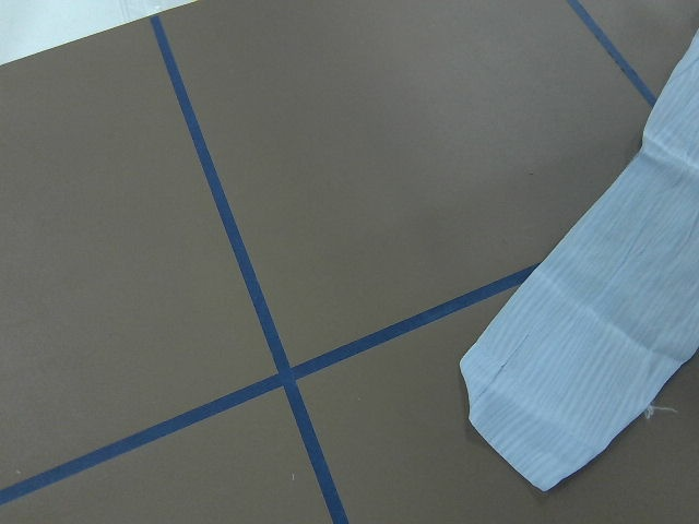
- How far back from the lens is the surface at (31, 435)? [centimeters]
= 37.1
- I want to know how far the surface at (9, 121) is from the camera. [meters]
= 0.475
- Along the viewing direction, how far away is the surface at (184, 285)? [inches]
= 16.2
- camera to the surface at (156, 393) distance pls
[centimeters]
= 38.1
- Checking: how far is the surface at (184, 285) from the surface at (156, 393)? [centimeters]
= 8.6
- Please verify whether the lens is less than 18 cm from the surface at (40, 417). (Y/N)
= N.
